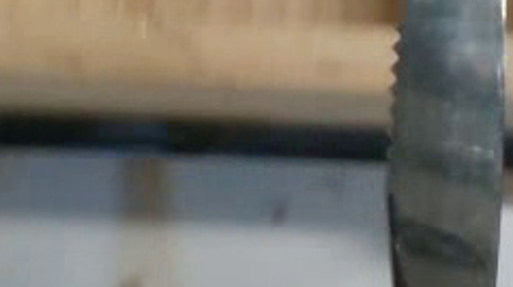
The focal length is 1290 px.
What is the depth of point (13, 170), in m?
0.41
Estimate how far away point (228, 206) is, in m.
0.42
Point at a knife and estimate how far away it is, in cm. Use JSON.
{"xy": [447, 73], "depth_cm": 16.4}
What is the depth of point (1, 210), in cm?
40.6
